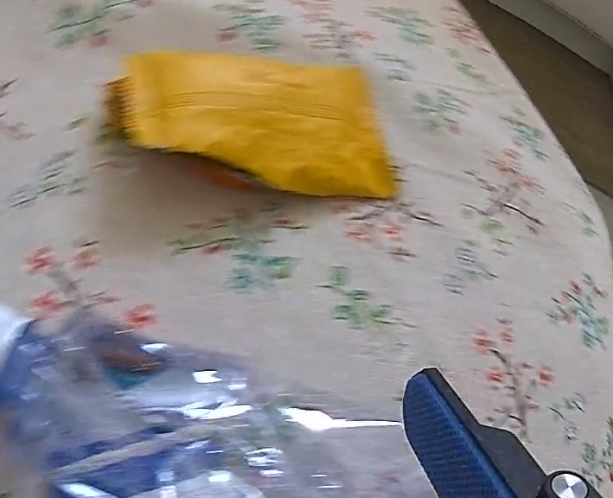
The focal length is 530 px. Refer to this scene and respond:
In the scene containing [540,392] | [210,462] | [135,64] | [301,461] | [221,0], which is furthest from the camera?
[221,0]

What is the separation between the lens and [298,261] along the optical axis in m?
0.229

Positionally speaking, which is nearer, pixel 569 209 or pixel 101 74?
pixel 101 74

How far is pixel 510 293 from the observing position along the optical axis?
266mm

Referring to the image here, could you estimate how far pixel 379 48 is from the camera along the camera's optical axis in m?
0.305

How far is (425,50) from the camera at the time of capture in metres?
0.335

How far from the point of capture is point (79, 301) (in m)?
0.188

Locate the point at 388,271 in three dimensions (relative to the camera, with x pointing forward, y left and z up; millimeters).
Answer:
(244, -38, -10)

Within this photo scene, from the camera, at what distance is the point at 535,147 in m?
0.342

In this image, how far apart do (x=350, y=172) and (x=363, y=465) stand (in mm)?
129

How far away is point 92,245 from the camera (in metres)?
0.200

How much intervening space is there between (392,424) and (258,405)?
59 millimetres

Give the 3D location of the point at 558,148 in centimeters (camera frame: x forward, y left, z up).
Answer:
(35.6, -18.8, 7.0)

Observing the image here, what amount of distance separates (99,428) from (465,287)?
179mm

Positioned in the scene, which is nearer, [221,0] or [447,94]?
[221,0]

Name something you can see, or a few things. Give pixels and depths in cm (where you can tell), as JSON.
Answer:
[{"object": "crushed clear plastic bottle", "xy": [195, 471]}, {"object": "yellow packet", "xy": [264, 125], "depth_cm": 22.4}]

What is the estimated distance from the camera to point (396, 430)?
0.211 metres

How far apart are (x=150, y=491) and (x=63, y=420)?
42 millimetres
